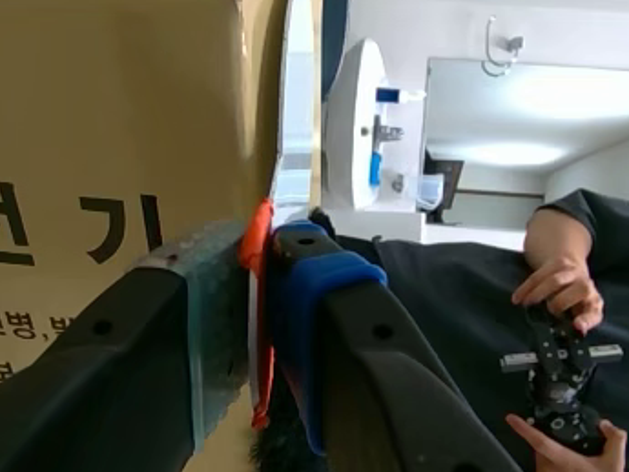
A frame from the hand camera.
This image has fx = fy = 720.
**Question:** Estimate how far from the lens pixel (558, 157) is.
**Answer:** I'd estimate 311 cm.

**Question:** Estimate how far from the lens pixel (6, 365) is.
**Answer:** I'd estimate 17 cm.

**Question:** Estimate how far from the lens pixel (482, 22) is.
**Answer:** I'd estimate 255 cm.

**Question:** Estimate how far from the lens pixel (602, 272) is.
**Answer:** I'd estimate 96 cm.

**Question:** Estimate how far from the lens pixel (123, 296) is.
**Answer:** I'd estimate 9 cm.

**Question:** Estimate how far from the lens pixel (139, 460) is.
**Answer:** I'd estimate 9 cm.

